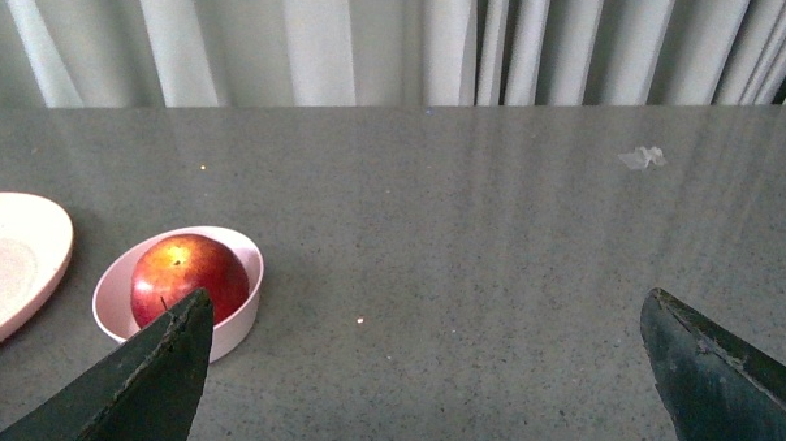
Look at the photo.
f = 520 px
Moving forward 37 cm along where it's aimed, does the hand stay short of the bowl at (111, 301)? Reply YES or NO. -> NO
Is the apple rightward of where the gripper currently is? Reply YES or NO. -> NO
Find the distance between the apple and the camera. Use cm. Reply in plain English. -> The distance between the lens and the apple is 34.2 cm.
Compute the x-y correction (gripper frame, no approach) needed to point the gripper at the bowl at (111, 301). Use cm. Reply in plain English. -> The alignment correction needed for the bowl at (111, 301) in the tool frame is 20.8 cm left and 19.1 cm down.
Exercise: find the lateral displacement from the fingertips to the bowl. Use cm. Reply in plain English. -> Measured sideways from the fingers, the position of the bowl is 20.8 cm left.
